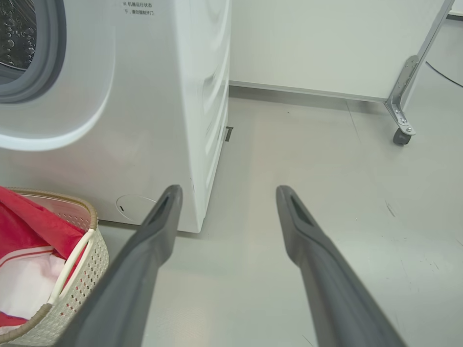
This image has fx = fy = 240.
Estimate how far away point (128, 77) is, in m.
0.264
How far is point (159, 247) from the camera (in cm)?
7.5
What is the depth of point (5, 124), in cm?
37.0
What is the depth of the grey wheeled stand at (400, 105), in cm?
79.5
